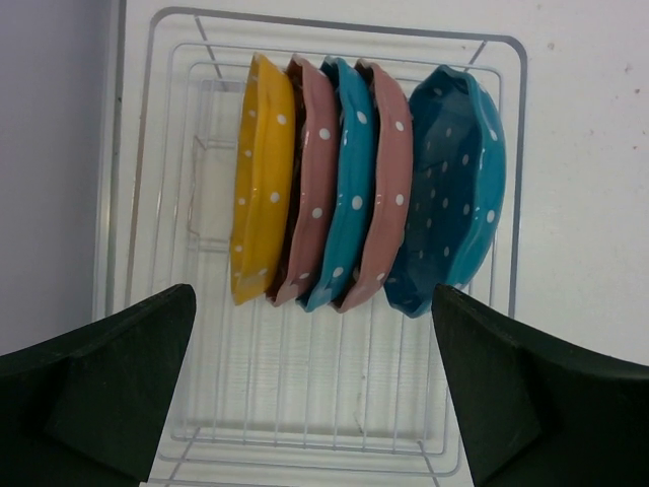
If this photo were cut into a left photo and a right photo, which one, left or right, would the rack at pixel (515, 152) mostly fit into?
right
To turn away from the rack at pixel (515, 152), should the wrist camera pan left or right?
left
